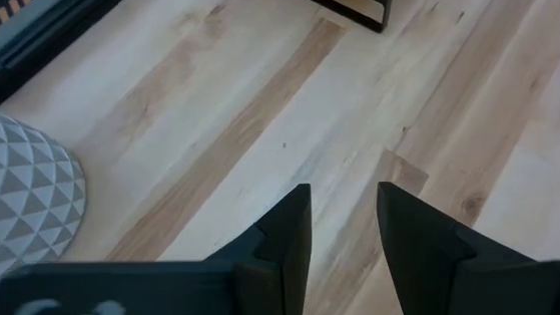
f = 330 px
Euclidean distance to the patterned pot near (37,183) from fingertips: 0.223 m
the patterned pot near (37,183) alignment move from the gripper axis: left: 0.196 m, down: 0.045 m
